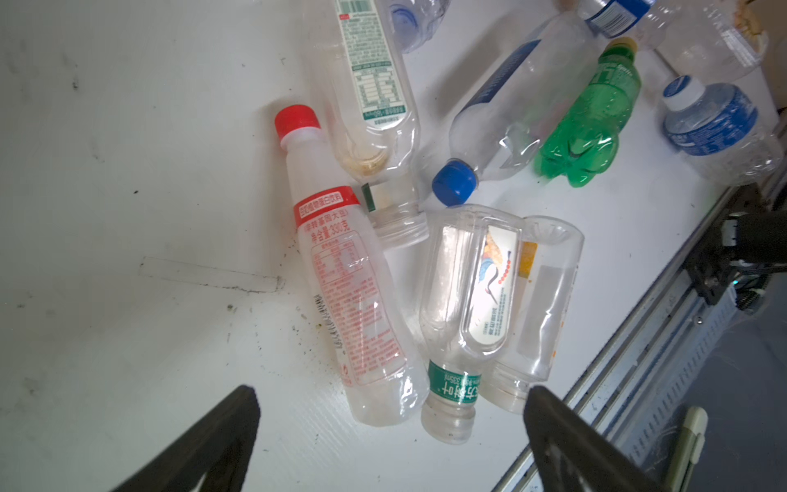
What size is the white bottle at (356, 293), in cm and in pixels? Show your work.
Physical size ≈ 20.0 cm
Edges: (294, 106), (399, 422)
Apparent size = √((399 − 294)² + (422 − 106)²) = 333 px
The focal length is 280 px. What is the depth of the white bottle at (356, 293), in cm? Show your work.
Depth = focal length × physical size / apparent size = 280 × 20.0 / 333 = 16.8 cm
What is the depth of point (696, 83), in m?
0.30
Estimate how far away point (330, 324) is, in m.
0.17
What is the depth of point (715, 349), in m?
0.36
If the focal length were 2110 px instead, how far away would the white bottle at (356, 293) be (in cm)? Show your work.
Depth = focal length × physical size / apparent size = 2110 × 20.0 / 333 = 126.7 cm
